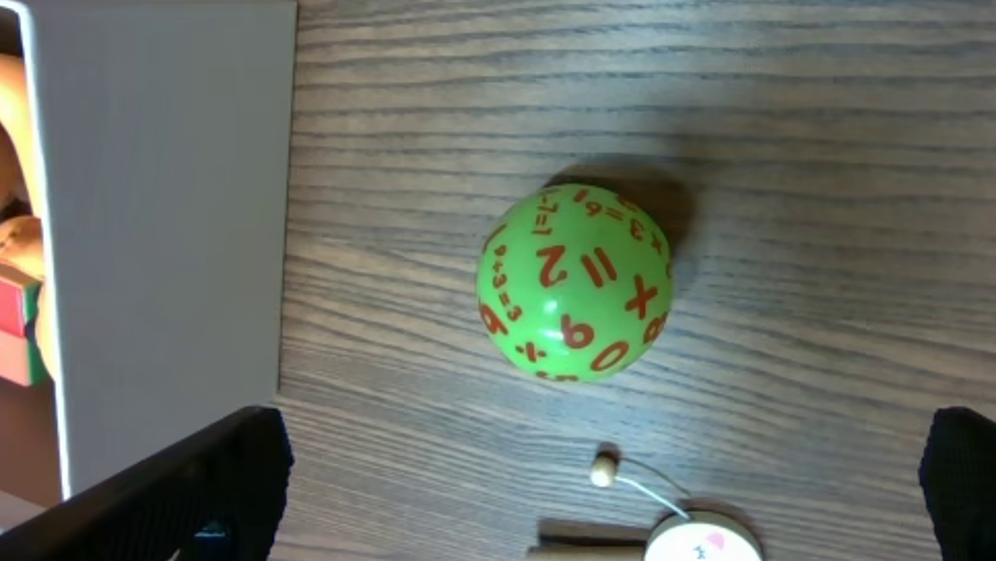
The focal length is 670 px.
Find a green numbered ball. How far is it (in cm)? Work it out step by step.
Location: (576, 248)
Opposite edges: (574, 184), (574, 380)
Span in the image = 380 - 184 = 196 px
Real span ~ 6.1 cm
Distance = focal length * real span / span in the image = 670 * 6.1 / 196 = 20.9 cm
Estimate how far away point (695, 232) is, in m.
0.247
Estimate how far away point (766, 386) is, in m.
0.259
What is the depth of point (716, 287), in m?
0.252
